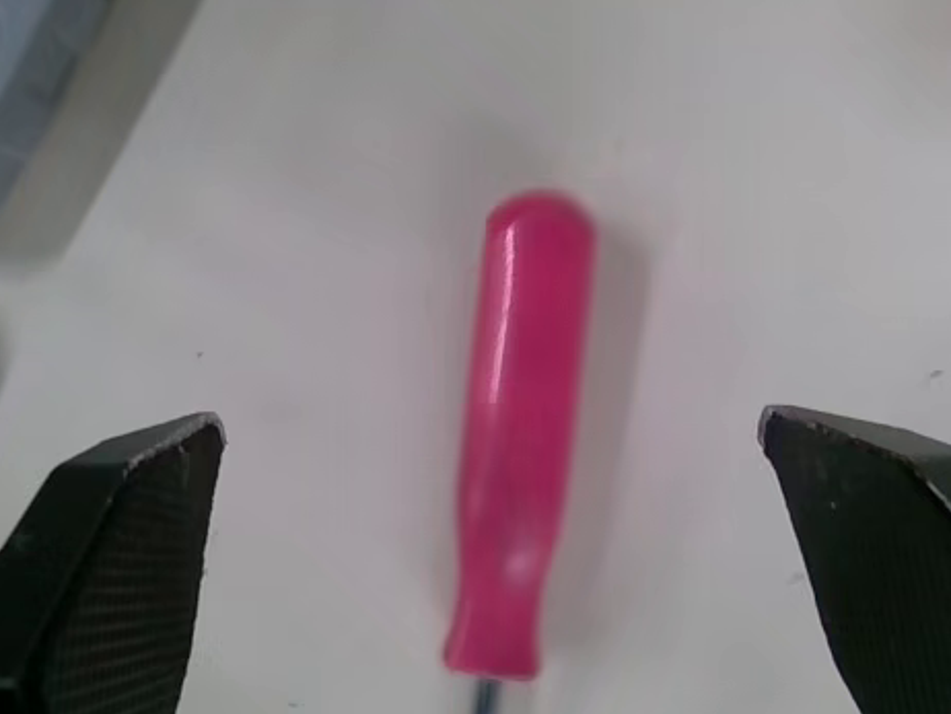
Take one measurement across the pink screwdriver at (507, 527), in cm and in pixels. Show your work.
Real size ~ 1.9 cm
Endpoints: (457, 521), (559, 534)
Apparent size = sqrt((559 - 457)**2 + (534 - 521)**2) = 103 px
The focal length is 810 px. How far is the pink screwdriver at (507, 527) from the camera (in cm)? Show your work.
Distance = focal length * real size / apparent size = 810 * 1.9 / 103 = 14.9 cm
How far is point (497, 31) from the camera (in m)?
0.154
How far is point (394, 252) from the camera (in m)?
0.155
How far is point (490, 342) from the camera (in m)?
0.147
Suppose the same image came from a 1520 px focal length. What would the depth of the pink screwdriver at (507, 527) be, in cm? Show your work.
Distance = focal length * real size / apparent size = 1520 * 1.9 / 103 = 28.0 cm
